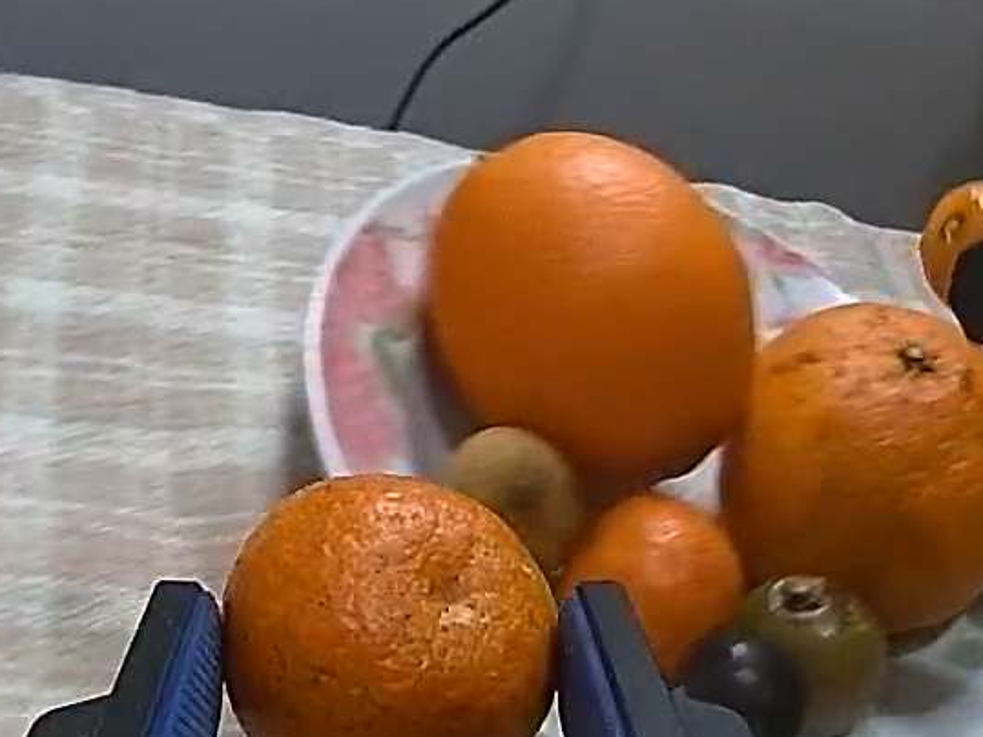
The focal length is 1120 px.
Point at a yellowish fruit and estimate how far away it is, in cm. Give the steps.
Location: (507, 475)
Opposite edges: (468, 438), (579, 536)
Apparent size = sqrt((579 - 468)^2 + (536 - 438)^2) = 148 px
True size: about 2.8 cm
Distance = focal length * true size / apparent size = 1120 * 2.8 / 148 = 21.2 cm
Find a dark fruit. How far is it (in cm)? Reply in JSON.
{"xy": [732, 672], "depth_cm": 17.8}
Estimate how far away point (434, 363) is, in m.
0.244
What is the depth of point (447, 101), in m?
0.521
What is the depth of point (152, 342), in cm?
24.4
